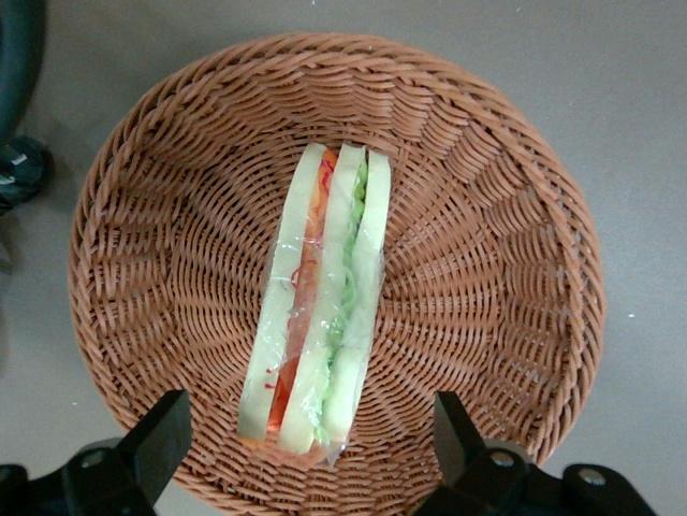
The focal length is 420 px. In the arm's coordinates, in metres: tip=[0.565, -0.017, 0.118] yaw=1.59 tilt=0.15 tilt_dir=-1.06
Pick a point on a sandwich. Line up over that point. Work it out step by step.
Sandwich: pixel (320, 312)
Going straight down, the gripper lands at: (316, 394)
Error right in the image ≈ -0.001 m
Error up in the image ≈ 0.028 m
Image right, in the arm's axes = (cos(yaw), sin(yaw)) = (cos(1.59), sin(1.59)) = (-0.019, 1.000)
Image up, in the arm's axes = (-sin(yaw), cos(yaw)) = (-1.000, -0.019)
Move = error right × image right + error up × image up = -0.001 × (-0.019, 1.000) + 0.028 × (-1.000, -0.019) = (-0.028, -0.002) m
Target = tip + move = (0.565, -0.017) + (-0.028, -0.002) = (0.537, -0.019) m
Distance to move = √((-0.028)² + (-0.002)²) = 0.028 m
Lined up already (within 0.02 m)? 0.028 ≥ 0.02, so no
